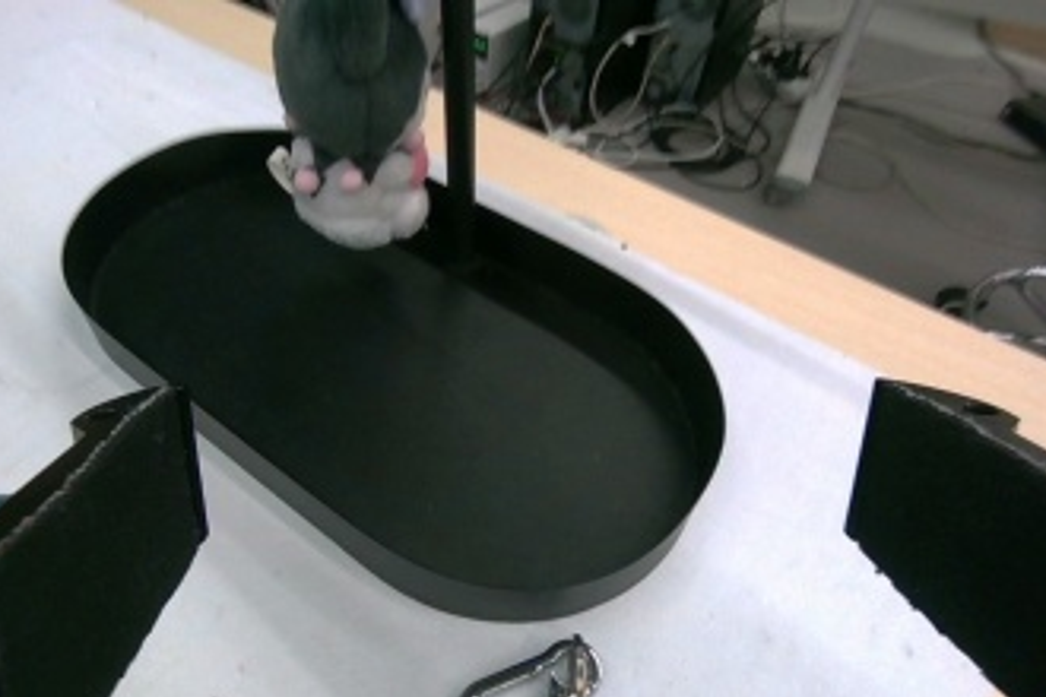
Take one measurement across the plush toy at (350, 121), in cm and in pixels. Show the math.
Real span ~ 4.9 cm
Opposite edges: (287, 120), (420, 124)
Apparent span = sqrt((420 - 287)**2 + (124 - 120)**2) = 133 px
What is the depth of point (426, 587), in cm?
21.7
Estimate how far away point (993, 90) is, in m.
1.775
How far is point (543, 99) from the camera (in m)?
1.605
